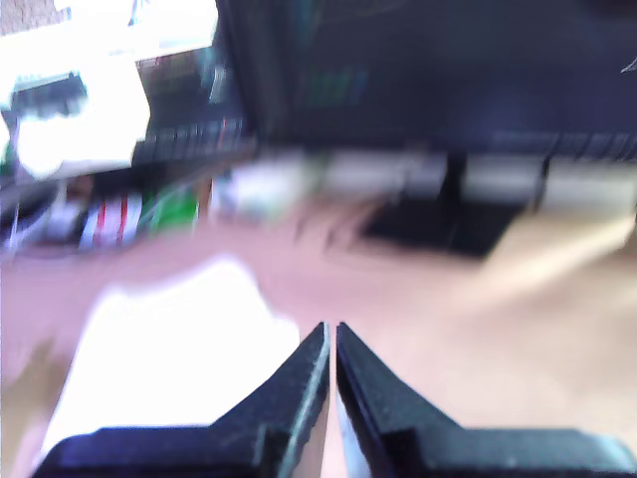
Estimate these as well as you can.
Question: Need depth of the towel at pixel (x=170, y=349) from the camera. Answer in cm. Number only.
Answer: 44.9

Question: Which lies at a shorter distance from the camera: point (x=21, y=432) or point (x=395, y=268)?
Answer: point (x=21, y=432)

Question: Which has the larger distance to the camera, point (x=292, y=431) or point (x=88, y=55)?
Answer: point (x=88, y=55)

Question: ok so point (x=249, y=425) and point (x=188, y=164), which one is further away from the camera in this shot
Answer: point (x=188, y=164)

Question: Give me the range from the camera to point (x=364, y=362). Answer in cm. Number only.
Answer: 10.3

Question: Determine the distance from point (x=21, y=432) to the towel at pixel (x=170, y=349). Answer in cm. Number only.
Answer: 13.8

